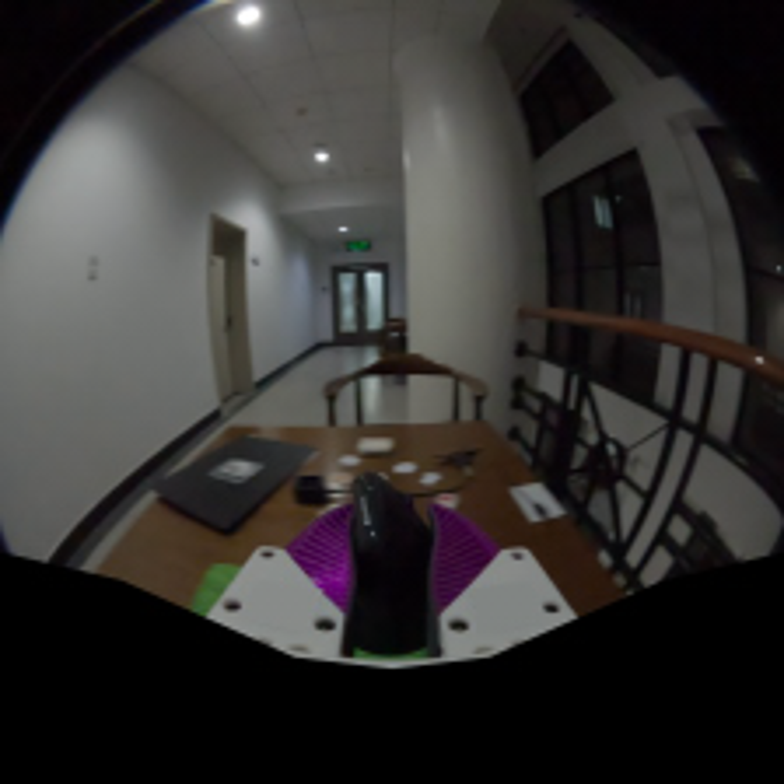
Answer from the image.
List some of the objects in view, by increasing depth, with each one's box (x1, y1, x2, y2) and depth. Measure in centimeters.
white card: [511, 483, 567, 522]; 43.4 cm
small black box: [294, 476, 329, 504]; 45.2 cm
black laptop: [154, 438, 315, 532]; 45.8 cm
white small box: [357, 438, 396, 455]; 63.0 cm
wooden chair: [322, 354, 486, 427]; 139.8 cm

